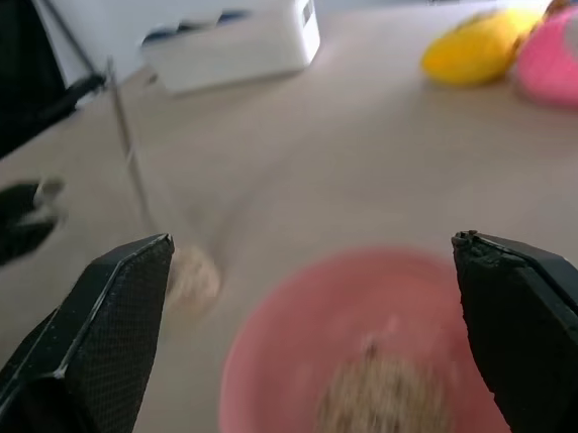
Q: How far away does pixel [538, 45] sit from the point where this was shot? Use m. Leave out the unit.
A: 0.308
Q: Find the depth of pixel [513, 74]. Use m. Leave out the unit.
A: 0.339
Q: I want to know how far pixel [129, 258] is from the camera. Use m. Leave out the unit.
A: 0.076
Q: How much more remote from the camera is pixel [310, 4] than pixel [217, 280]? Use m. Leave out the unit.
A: 0.255
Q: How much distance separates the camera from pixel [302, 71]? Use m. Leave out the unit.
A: 0.529
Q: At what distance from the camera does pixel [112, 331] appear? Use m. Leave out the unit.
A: 0.065
